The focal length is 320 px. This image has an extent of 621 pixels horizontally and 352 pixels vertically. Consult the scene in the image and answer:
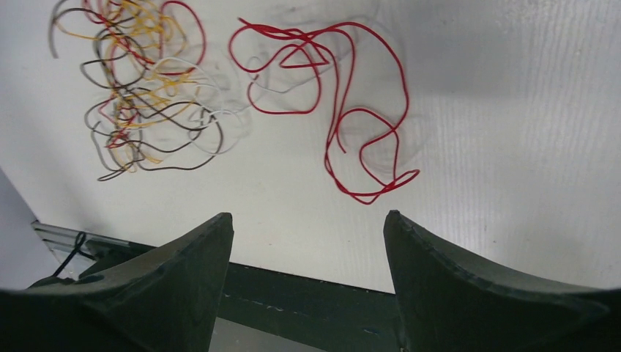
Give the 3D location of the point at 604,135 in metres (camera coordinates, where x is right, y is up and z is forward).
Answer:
(0.166, 0.023, 0.175)

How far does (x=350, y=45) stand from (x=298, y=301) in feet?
0.978

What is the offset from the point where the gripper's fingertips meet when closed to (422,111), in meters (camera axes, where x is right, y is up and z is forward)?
(0.077, 0.061, 0.062)

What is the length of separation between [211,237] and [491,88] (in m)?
0.178

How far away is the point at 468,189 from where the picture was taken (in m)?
0.224

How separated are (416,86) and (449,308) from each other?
16.0cm

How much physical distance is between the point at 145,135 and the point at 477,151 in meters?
0.326

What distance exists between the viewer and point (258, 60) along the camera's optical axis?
0.801 feet

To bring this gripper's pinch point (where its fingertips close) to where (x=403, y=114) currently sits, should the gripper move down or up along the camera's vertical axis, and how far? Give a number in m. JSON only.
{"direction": "up", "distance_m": 0.060}

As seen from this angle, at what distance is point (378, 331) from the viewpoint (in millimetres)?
346

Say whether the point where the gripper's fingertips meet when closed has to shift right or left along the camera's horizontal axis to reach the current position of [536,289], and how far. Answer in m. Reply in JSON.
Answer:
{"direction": "right", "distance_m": 0.043}

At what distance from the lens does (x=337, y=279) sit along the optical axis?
0.332 m

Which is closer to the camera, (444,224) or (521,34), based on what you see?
(521,34)

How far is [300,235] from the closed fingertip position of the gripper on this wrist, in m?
0.177

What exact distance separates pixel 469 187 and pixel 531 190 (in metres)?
0.037

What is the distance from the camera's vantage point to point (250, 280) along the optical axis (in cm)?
40.6

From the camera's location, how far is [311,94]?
0.239 meters

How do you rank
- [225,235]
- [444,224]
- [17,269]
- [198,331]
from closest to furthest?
[198,331] → [225,235] → [444,224] → [17,269]

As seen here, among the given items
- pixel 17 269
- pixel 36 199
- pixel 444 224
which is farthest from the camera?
pixel 17 269

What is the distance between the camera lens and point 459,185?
22.5 centimetres

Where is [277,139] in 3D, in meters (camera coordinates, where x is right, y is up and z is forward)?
(-0.029, 0.032, 0.274)

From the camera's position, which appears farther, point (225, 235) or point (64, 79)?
point (64, 79)

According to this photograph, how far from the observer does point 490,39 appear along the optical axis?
0.176m

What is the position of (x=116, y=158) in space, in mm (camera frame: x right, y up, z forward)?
(-244, 22, 395)

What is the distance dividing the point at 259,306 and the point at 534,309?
1.398 feet

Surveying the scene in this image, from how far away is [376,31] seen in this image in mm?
199

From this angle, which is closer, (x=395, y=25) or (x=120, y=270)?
(x=120, y=270)
